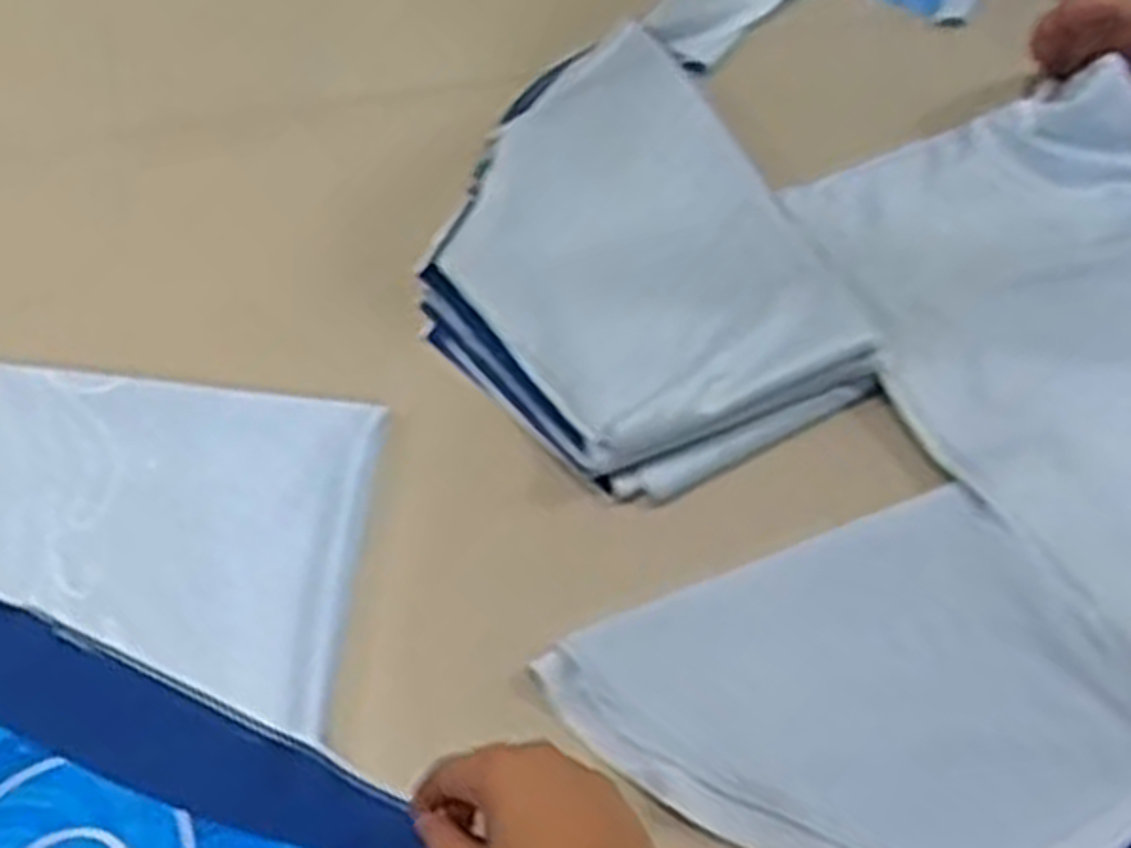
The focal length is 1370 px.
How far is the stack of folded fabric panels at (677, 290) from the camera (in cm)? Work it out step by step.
Edges: (518, 100), (770, 446)
True size ≈ 26.4 cm
Size in the image = sqrt((770 - 518)^2 + (446 - 100)^2) = 428 px
Depth = focal length * true size / size in the image = 1370 * 26.4 / 428 = 84.5 cm
